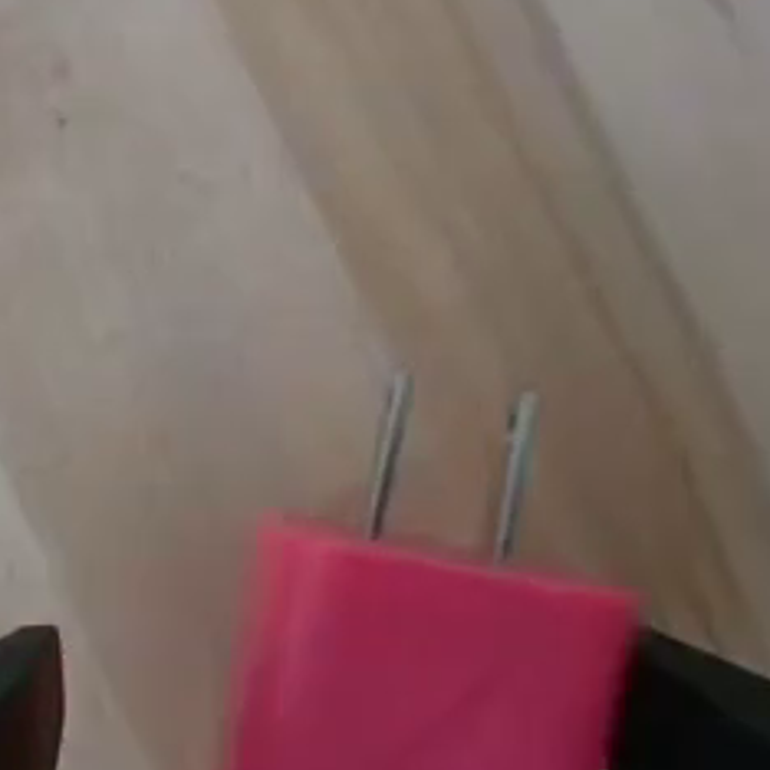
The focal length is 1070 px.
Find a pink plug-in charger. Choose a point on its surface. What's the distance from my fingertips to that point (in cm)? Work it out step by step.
Where the fingertips would meet: at (339, 664), depth ≈ 11.0 cm
Pink plug-in charger: at (432, 679), depth ≈ 8.6 cm
Ahead = object depth − fingertip depth = 8.6 − 11.0 = -2.4 cm
Right of the fingertips ≈ 0.5 cm
Down from the fingertips ≈ -0.3 cm
Straight-line distance = √(ahead² + right² + down²) = √((-2.4)² + 0.5² + (-0.3)²) = 2.5 cm
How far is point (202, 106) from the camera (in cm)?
11.6
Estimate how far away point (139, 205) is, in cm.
11.6
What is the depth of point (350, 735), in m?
0.086
